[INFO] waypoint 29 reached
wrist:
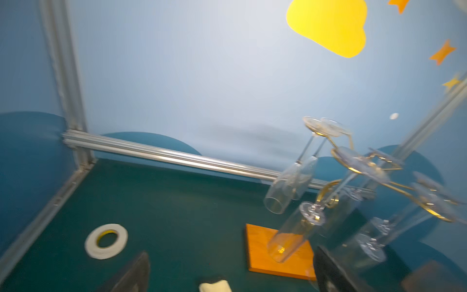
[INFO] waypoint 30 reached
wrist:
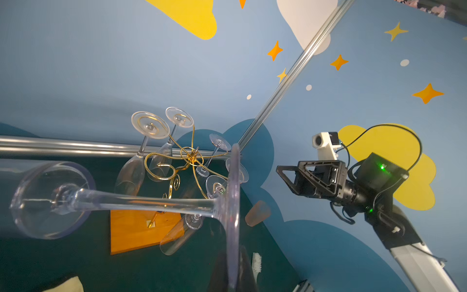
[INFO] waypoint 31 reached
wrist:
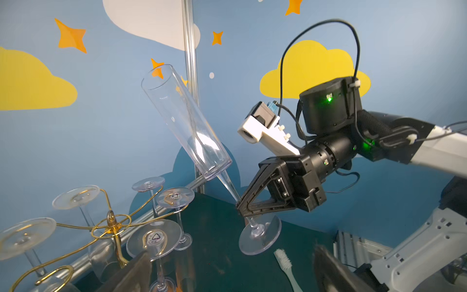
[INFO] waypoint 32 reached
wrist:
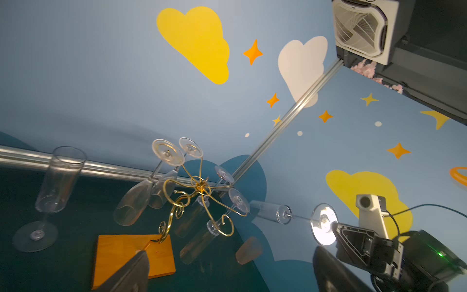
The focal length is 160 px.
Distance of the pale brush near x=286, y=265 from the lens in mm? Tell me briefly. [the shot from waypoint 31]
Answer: 537 mm, roughly.
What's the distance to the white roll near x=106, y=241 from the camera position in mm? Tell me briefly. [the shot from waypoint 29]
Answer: Looks like 348 mm.
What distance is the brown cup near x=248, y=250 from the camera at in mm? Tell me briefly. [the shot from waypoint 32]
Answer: The depth is 721 mm.
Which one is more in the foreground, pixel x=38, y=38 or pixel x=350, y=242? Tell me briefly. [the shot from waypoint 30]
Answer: Pixel x=38, y=38, it seems.
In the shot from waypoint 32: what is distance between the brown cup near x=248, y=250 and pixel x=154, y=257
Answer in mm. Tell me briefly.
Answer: Close to 398 mm.
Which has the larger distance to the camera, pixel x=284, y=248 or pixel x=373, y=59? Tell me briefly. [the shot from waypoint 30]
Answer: That would be pixel x=284, y=248.
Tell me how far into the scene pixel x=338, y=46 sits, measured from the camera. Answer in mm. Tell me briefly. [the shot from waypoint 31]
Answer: 507 mm from the camera.
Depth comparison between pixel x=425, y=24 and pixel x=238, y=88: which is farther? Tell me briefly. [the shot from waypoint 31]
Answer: Pixel x=238, y=88, I'd say.
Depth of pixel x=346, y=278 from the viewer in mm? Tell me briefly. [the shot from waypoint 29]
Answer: 68 mm.
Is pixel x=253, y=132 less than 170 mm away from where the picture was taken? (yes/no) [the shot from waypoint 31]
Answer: no
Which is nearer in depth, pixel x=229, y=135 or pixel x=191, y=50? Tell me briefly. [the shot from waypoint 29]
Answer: Pixel x=191, y=50, I think.
